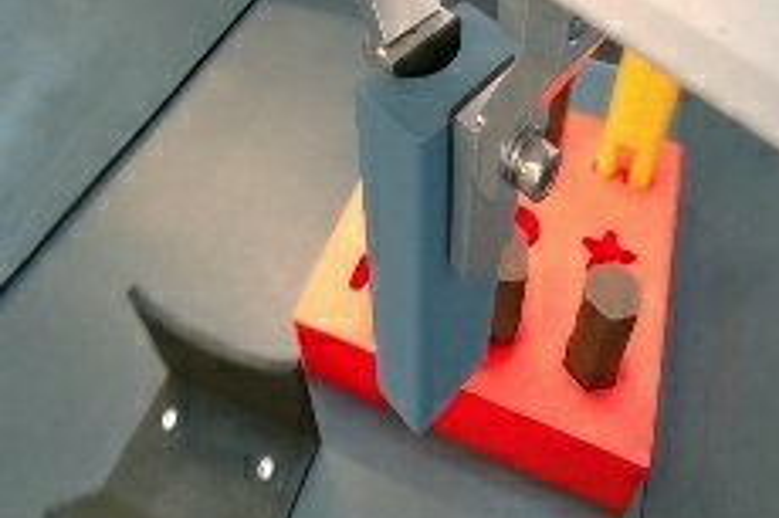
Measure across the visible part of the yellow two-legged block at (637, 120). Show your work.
Actual span ~ 4.1 cm
Endpoints: (607, 113), (666, 127)
Span in pixels = sqrt((666 - 607)**2 + (127 - 113)**2) = 61 px
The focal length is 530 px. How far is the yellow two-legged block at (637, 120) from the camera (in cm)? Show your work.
Distance from the camera = focal length * actual span / span in pixels = 530 * 4.1 / 61 = 35.6 cm
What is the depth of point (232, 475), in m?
0.341
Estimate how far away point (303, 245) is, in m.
0.445
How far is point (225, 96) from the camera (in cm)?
54.3
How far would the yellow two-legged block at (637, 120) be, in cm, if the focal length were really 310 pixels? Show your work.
Distance from the camera = focal length * actual span / span in pixels = 310 * 4.1 / 61 = 20.8 cm
